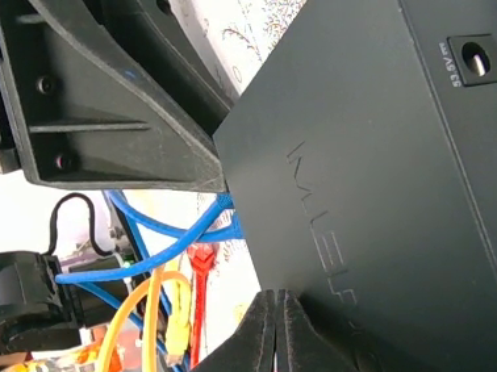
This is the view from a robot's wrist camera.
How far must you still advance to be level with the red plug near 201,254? Approximately 100 mm.
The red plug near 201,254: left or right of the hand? Left.
